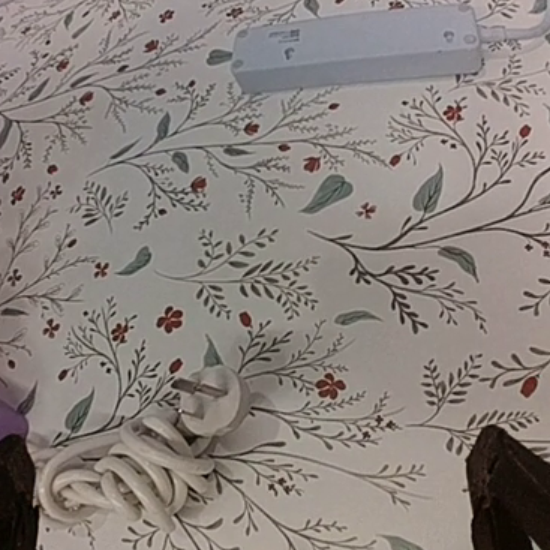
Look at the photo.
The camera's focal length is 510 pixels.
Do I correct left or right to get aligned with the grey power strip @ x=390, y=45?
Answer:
right
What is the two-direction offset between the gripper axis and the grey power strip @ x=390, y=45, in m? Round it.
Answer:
right by 0.09; up by 0.05
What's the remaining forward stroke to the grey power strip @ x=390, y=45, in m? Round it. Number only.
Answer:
0.26
